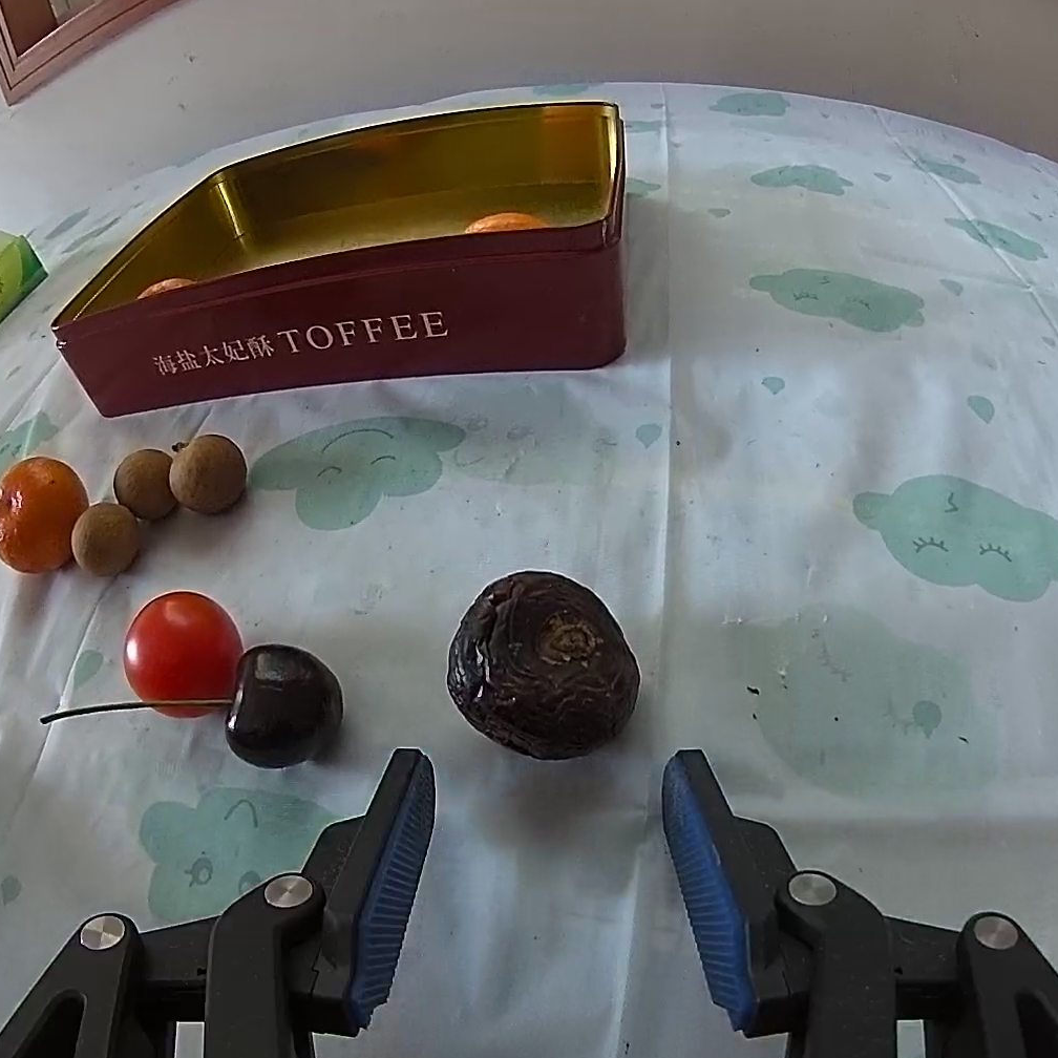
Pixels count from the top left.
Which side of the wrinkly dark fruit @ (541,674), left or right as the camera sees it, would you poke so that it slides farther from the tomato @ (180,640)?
Left
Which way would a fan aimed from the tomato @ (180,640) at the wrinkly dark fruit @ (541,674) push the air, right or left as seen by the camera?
Right
